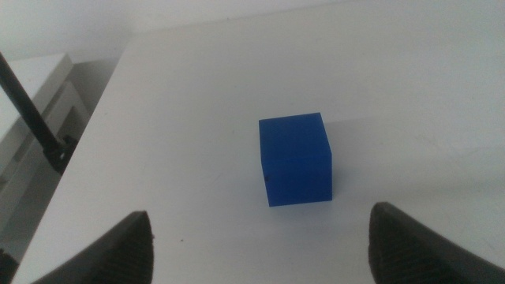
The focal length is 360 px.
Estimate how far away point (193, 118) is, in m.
0.374
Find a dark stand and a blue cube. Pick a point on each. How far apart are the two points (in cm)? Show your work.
Dark stand: pixel (35, 118), depth ≈ 42.7 cm
Blue cube: pixel (293, 160), depth ≈ 23.4 cm
Difference across the image ≈ 28.7 cm
Depth difference = 42.7 - 23.4 = 19.3 cm
Straight-line distance = sqrt(difference across the image^2 + depth difference^2) = sqrt(28.7^2 + 19.3^2) = 34.6 cm
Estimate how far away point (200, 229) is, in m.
0.262
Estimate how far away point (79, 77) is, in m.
0.634
